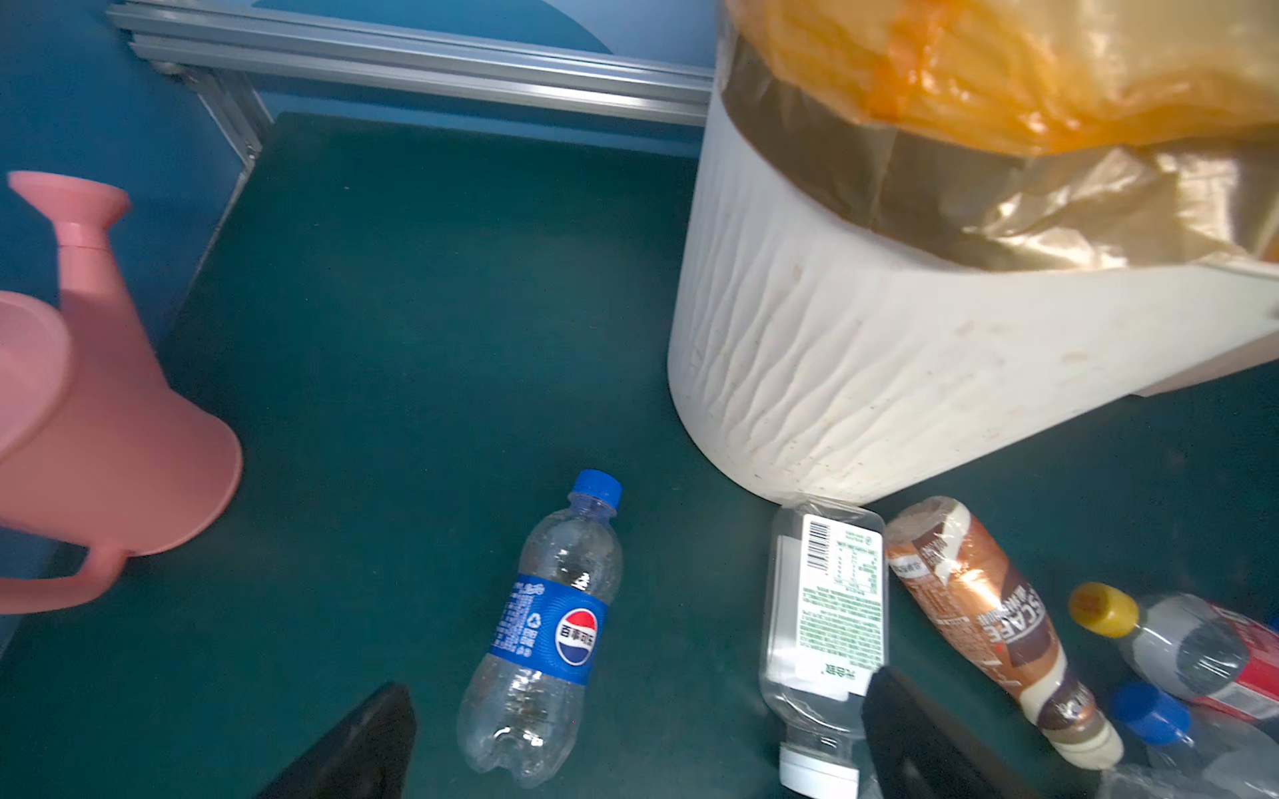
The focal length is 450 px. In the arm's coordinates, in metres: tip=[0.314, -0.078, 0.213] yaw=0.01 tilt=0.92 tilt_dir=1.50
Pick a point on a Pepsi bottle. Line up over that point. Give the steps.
Pepsi bottle: at (547, 636)
Spot straight below the gripper: (588, 684)
Error right in the image ≈ -0.024 m
Error up in the image ≈ 0.021 m
Image right, in the arm's axes = (cos(yaw), sin(yaw)) = (cos(0.01), sin(0.01)) = (1.000, 0.010)
Image up, in the arm's axes = (-sin(yaw), cos(yaw)) = (-0.010, 1.000)
Move = error right × image right + error up × image up = -0.024 × (1.000, 0.010) + 0.021 × (-0.010, 1.000) = (-0.024, 0.021) m
Goal = tip + move = (0.314, -0.078) + (-0.024, 0.021) = (0.290, -0.057) m
Distance to move = √((-0.024)² + 0.021²) = 0.032 m
Lined up before moving (within 0.02 m)? 0.032 ≥ 0.02, so no
